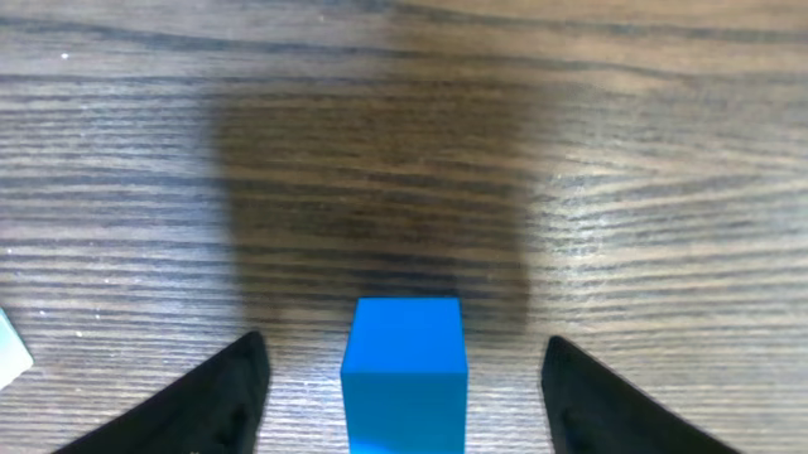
1. How far is the small blue cube from where the picture was taken in m? No need to be exact. Digits only.
0.08
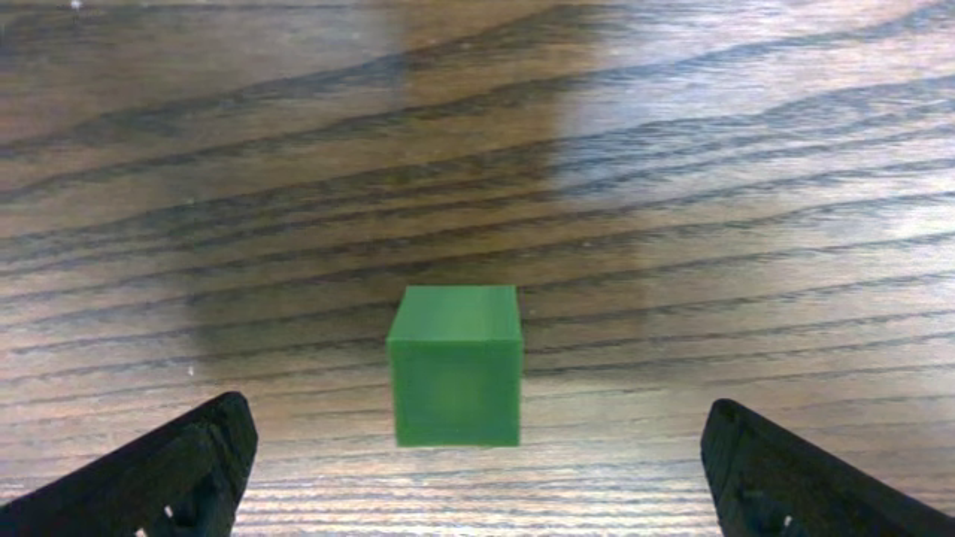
2. How far is the green cube from where the picture was taken in m? No need to be exact. Digits only.
0.09
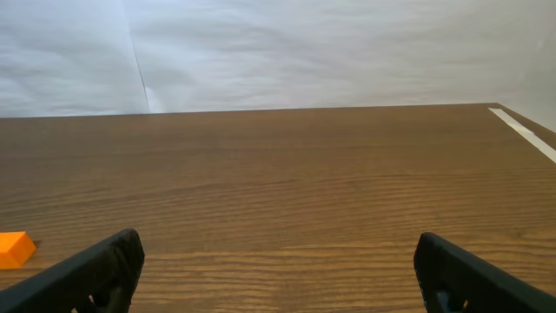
3. How far is the orange cube from where the picture was taken in m? No need to be exact. Digits only.
0.29
